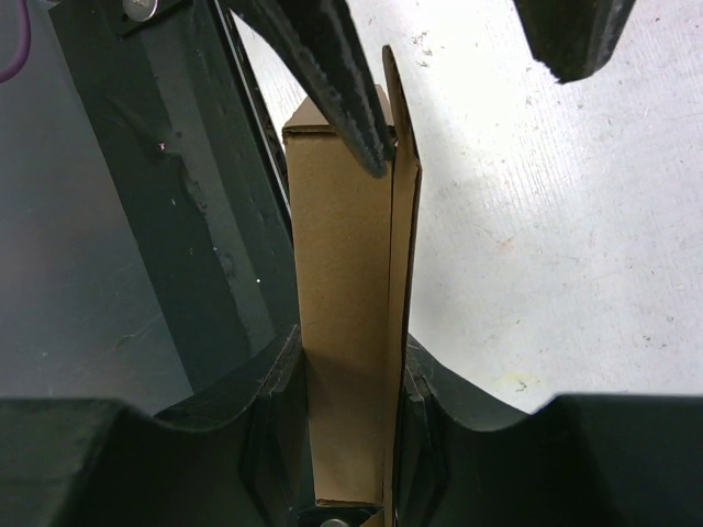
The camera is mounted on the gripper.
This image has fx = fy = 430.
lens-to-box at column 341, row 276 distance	10.4 cm
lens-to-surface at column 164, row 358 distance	37.7 cm
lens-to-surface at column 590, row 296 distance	28.3 cm
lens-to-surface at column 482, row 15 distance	27.1 cm
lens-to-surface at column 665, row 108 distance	25.5 cm
